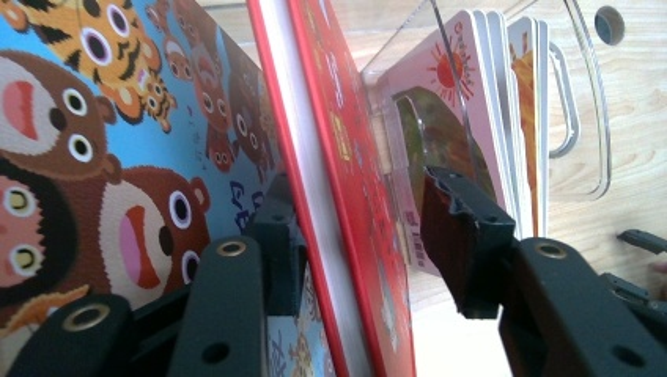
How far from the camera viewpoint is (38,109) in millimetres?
67

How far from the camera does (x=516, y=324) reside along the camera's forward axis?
74mm

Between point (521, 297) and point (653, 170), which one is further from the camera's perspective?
point (653, 170)

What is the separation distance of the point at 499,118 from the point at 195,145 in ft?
0.537

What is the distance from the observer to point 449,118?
0.720ft

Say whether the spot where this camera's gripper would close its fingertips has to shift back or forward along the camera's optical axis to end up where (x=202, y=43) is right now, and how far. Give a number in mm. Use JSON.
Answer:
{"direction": "forward", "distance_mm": 41}

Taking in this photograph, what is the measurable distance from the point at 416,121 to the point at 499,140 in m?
0.075

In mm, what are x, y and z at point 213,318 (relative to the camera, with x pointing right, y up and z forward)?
(-19, -20, 54)

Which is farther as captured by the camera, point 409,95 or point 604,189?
point 409,95

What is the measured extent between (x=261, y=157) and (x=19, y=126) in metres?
0.139

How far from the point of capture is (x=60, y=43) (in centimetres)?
7.6

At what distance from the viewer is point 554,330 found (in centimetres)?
5.4

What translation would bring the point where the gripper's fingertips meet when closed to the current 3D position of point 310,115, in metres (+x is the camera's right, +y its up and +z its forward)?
(-0.015, 0.019, -0.033)

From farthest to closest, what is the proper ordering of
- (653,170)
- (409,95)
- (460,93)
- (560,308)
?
(653,170) > (409,95) > (460,93) > (560,308)

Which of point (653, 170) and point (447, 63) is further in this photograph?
point (653, 170)

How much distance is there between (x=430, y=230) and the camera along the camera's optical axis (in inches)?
4.20

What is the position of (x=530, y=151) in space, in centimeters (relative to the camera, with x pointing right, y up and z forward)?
(11.9, 2.2, 20.4)

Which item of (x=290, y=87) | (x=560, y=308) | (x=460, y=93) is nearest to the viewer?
(x=560, y=308)

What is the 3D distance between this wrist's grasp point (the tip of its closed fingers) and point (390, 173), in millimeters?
213

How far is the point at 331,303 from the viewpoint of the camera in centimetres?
7.6

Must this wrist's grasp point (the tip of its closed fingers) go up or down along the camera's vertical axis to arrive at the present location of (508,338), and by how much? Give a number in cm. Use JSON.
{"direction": "down", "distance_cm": 3.1}

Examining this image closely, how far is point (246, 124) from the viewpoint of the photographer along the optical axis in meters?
0.188

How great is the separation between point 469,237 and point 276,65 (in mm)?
60

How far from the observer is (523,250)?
71 millimetres

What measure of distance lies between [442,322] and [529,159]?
0.197 metres

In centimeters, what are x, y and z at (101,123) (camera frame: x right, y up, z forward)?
(-5.7, 1.6, 8.3)

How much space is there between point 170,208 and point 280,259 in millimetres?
45
